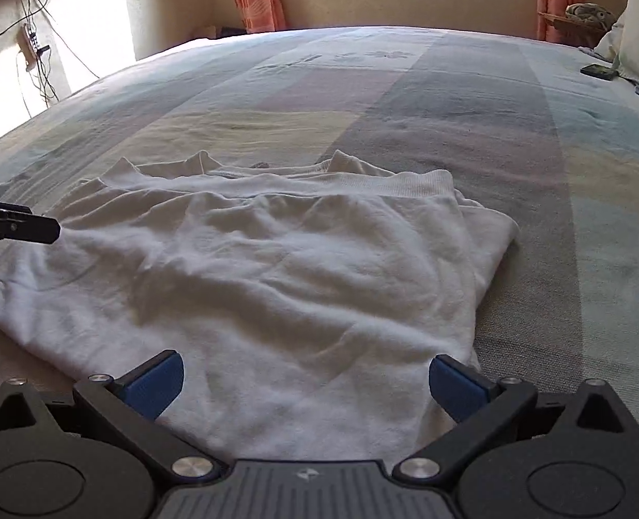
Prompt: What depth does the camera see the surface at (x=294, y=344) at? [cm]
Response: around 20.3 cm

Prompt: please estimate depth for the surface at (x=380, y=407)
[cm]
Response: around 16.8 cm

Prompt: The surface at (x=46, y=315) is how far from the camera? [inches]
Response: around 9.8 in

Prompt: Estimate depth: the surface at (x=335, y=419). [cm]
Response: around 16.8 cm

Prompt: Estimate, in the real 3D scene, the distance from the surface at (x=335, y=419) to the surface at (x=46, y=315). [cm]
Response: around 23.9 cm

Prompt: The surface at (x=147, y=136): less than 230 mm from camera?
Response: nope

